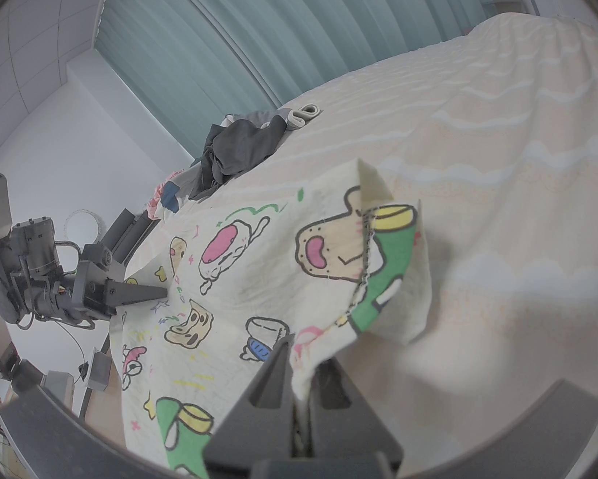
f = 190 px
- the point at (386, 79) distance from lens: 0.350 m
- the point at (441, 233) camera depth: 0.086 m
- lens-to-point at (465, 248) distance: 0.073 m
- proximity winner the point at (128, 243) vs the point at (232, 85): the point at (232, 85)
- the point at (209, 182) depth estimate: 0.496 m
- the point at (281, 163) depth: 0.308 m
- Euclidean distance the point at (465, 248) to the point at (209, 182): 0.566 m
